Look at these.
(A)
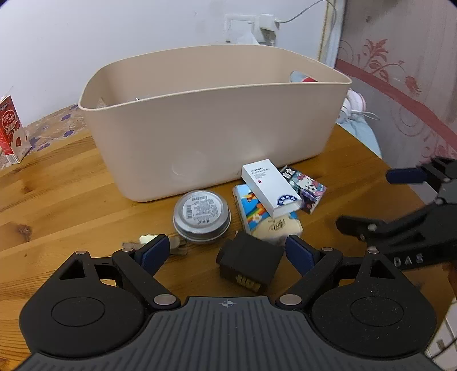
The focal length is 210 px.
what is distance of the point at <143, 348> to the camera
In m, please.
It's roughly 0.039 m from the lens.

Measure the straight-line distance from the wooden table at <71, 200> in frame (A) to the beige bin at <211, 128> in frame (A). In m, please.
0.200 m

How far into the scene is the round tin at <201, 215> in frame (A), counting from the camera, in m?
0.185 m, roughly.

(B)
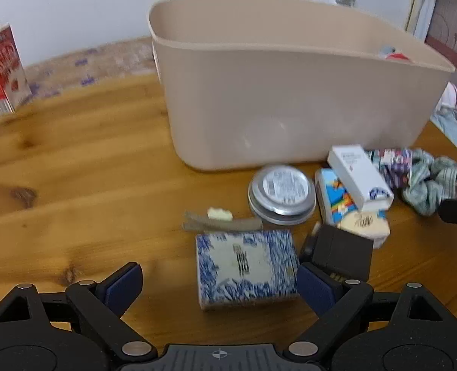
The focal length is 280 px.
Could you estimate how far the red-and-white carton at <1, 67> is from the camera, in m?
Estimated at 0.275 m.

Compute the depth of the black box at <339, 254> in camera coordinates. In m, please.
Somewhere near 0.162 m.

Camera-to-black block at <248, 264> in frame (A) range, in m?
It's about 0.144 m away.

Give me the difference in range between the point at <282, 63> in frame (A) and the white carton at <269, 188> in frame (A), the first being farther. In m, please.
About 0.128 m further away.

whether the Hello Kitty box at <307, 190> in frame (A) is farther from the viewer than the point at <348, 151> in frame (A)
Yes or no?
No.

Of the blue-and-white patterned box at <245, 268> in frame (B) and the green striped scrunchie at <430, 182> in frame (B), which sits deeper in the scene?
the green striped scrunchie

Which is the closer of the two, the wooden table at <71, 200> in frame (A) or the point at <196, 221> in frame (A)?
The point at <196, 221> in frame (A) is in front.

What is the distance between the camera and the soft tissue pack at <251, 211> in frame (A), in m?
Maybe 0.189 m.

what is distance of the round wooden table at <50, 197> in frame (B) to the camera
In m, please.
Close to 0.221 m.

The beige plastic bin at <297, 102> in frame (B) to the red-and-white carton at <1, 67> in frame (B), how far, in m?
Just about 0.393 m.

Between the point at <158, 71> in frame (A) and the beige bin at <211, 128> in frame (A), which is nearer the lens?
The beige bin at <211, 128> in frame (A) is nearer.

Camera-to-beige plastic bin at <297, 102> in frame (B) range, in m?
I'd estimate 0.190 m.

